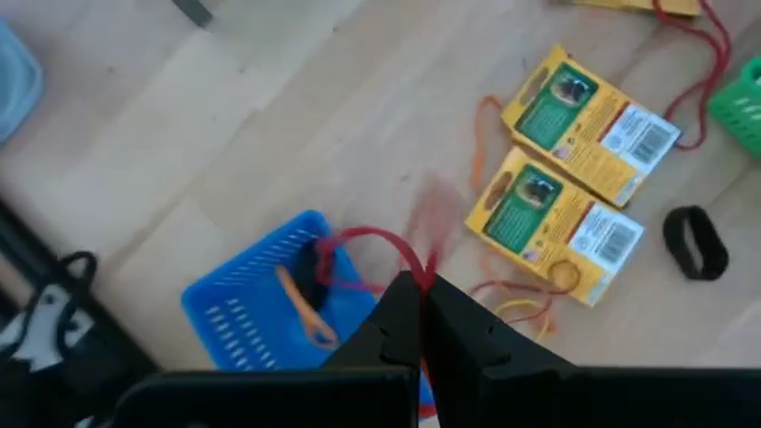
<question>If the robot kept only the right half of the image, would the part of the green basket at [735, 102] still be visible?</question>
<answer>yes</answer>
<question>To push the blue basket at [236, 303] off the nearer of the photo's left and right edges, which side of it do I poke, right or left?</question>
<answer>right</answer>
